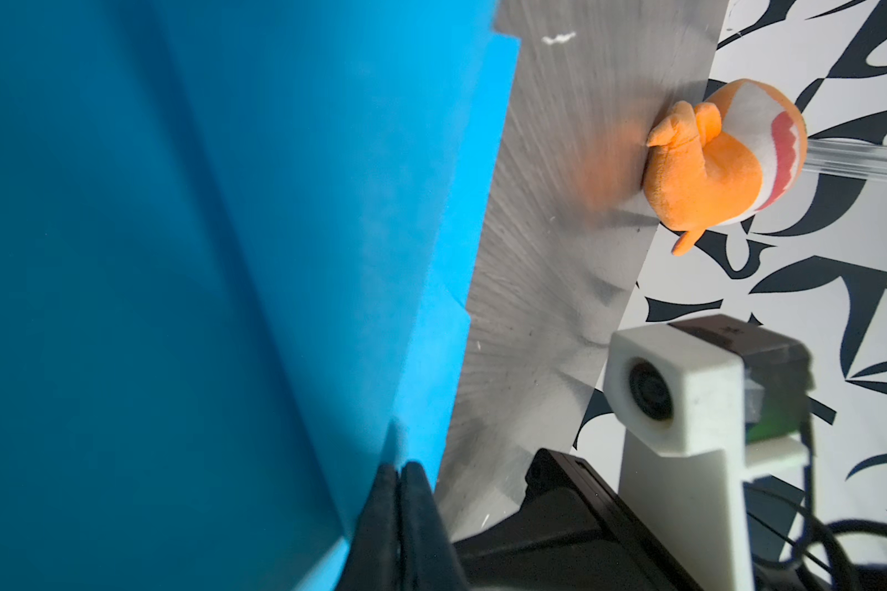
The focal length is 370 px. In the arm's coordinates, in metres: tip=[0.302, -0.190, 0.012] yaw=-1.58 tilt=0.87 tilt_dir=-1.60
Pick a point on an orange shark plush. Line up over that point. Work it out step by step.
Orange shark plush: pixel (723, 162)
Spot straight below the gripper: (379, 479)
Gap right in the picture ≈ 0.357 m
Gap up in the picture ≈ 0.026 m
Picture right, in the arm's axes = (cos(yaw), sin(yaw)) = (cos(-1.58), sin(-1.58)) = (-0.009, -1.000)
Picture up, in the arm's axes = (-sin(yaw), cos(yaw)) = (1.000, -0.009)
Move = gap right · picture right + gap up · picture up = 0.357 · (-0.009, -1.000) + 0.026 · (1.000, -0.009) = (0.023, -0.357) m
Target = tip + move = (0.302, -0.190) + (0.023, -0.357) = (0.325, -0.547) m
Length of the move = √(0.023² + (-0.357)²) = 0.358 m
Lined up before moving (within 0.02 m)? 0.358 ≥ 0.02, so no
